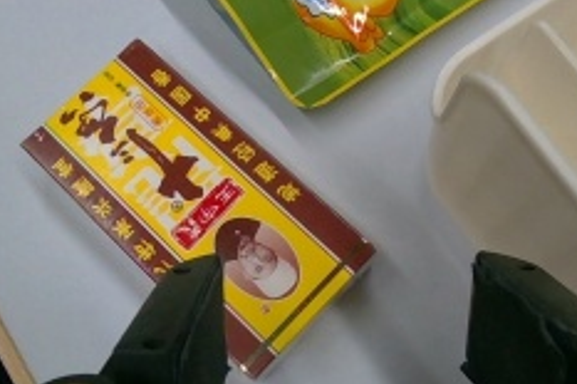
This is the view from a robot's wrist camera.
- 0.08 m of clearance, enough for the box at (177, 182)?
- yes
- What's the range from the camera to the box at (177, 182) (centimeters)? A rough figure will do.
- The box at (177, 182) sits about 19 cm away.
